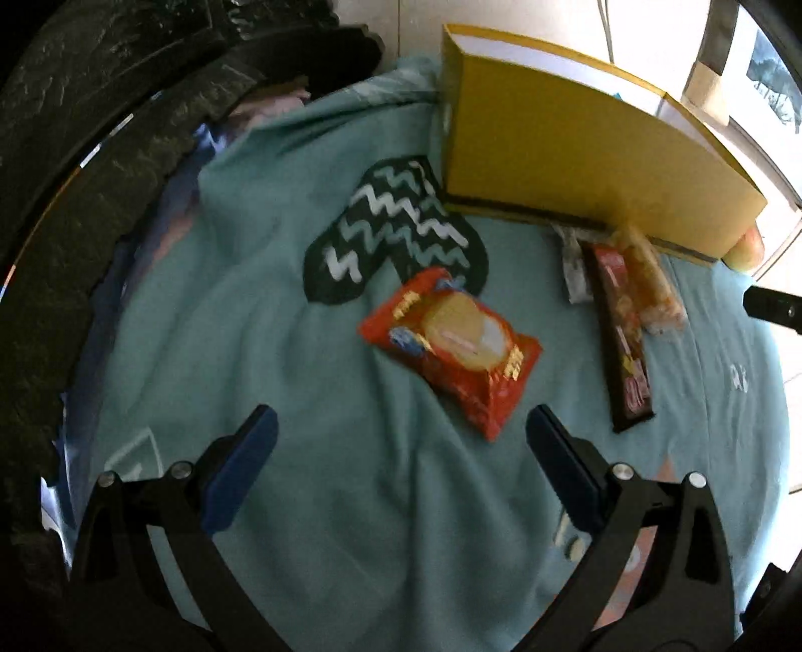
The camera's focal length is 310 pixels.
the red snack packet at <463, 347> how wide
~48 millimetres

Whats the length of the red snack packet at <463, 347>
~87 millimetres

